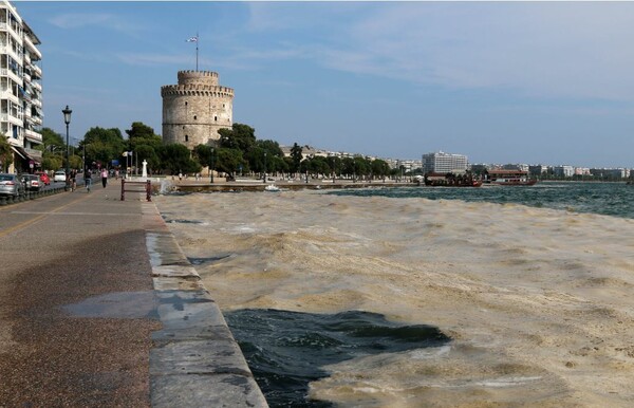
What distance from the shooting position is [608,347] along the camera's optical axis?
630 centimetres

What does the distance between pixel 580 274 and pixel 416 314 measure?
16.0 feet

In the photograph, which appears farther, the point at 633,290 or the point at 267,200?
the point at 267,200

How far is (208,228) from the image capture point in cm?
1934

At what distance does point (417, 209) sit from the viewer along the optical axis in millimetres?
31562

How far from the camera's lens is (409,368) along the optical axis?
547 cm

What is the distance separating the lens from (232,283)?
31.8 ft

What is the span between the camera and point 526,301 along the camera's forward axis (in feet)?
28.6

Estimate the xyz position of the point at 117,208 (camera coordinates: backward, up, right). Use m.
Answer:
(-24.09, -0.18, -7.35)

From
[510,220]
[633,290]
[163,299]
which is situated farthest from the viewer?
[510,220]

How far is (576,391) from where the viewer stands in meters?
4.77

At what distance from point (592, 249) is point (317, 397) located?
12718 millimetres

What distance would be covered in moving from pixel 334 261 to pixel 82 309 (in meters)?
6.27

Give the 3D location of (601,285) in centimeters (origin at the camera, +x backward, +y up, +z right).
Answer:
(-1014, -127, 443)

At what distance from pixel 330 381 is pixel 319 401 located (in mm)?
485

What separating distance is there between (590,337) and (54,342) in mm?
5123

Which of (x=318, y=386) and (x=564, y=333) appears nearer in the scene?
(x=318, y=386)

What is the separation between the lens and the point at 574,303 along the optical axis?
28.5 feet

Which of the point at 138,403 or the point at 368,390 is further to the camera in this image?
the point at 368,390

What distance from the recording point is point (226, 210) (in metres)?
30.7

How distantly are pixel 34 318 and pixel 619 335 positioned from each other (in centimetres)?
579

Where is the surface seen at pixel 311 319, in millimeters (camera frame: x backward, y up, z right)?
(-7520, -1333, -67)

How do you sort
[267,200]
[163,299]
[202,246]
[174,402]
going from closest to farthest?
[174,402], [163,299], [202,246], [267,200]
